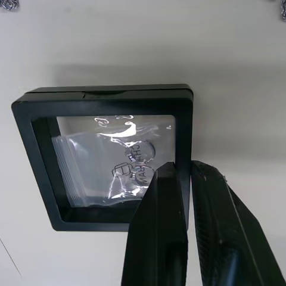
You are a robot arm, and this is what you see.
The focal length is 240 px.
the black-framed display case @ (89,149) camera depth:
0.110 meters
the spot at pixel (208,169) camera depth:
0.084 meters
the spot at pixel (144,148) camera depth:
0.105 meters
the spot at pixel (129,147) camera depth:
0.106 meters
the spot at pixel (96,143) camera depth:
0.109 meters
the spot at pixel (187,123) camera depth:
0.088 meters
